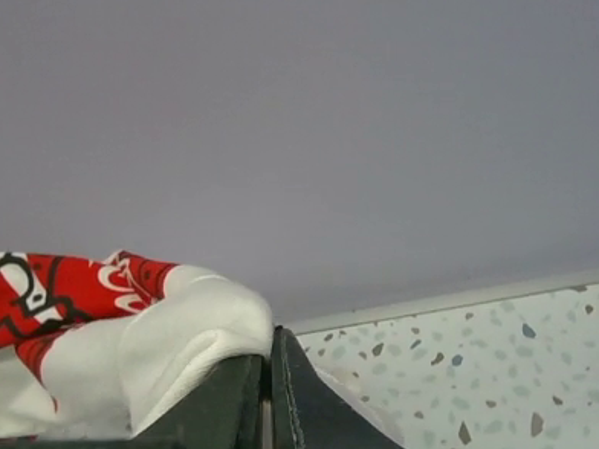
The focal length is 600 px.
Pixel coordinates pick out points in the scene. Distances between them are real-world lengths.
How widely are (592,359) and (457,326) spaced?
5.94 inches

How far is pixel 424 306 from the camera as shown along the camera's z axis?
0.77 m

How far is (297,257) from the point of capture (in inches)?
28.96

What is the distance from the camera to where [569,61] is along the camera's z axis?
56.3 cm

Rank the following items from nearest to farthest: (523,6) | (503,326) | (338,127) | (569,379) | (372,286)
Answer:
(523,6), (338,127), (569,379), (503,326), (372,286)

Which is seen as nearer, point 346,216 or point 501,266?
point 346,216

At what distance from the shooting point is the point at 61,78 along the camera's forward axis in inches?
22.08

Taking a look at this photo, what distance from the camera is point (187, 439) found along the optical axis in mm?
78

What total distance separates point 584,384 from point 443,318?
0.17 meters

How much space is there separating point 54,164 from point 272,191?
23.4cm

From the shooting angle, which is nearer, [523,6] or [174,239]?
[523,6]

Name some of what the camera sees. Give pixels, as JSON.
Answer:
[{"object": "cloth", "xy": [185, 338]}]

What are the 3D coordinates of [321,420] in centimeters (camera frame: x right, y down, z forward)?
(0.3, 2.9, 8.6)

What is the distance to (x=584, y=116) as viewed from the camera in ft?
1.98

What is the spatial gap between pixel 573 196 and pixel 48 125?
22.11 inches

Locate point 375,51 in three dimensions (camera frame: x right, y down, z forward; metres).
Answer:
(0.067, -0.153, 0.551)

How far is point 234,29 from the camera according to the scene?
533mm

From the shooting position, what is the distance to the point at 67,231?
0.70 meters
